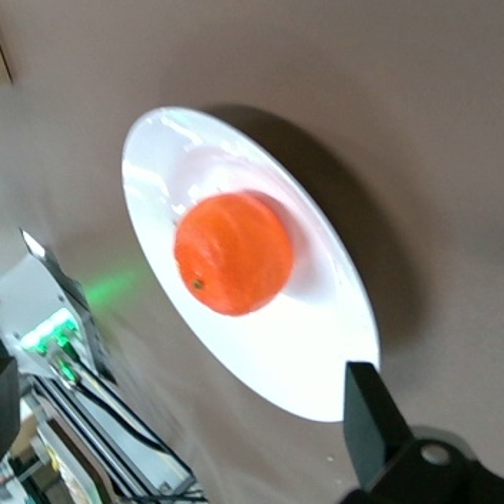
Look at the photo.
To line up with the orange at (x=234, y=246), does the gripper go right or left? Right
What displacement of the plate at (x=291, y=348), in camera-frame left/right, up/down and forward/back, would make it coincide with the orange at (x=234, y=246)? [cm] 3.8 cm to the left, then 7.2 cm up, then 5.4 cm back
